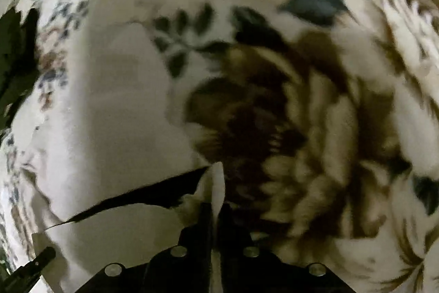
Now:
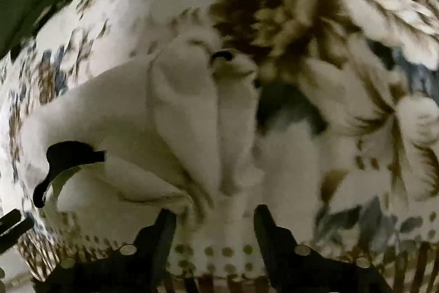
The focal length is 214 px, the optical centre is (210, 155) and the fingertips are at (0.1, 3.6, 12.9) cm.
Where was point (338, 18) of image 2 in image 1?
[382, 154]
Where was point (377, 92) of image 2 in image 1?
[409, 246]
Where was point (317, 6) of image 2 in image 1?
[357, 139]
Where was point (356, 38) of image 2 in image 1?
[402, 181]
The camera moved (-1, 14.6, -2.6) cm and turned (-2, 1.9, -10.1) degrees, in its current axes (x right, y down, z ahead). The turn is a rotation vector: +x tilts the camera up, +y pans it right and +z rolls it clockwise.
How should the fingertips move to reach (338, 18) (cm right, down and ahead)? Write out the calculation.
Same point in image 1: (382, 154)
Lens distortion: too large to triangulate
Depth ≈ 14.5 cm
Right of the camera ≈ 12.4 cm
Down from the camera ≈ -13.3 cm
Offset = (right, down, depth) - fingertips = (12.4, -13.3, 14.5) - (0.1, 3.6, 12.9) = (12.3, -16.9, 1.6) cm
Between the fingers? no
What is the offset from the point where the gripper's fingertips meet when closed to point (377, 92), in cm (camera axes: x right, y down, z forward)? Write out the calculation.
Same point in image 1: (409, 246)
Lens distortion: too large to triangulate
Depth ≈ 13.5 cm
Right of the camera ≈ 14.4 cm
Down from the camera ≈ -5.4 cm
Offset = (right, down, depth) - fingertips = (14.4, -5.4, 13.5) - (0.1, 3.6, 12.9) = (14.3, -9.0, 0.6) cm
Between the fingers? no
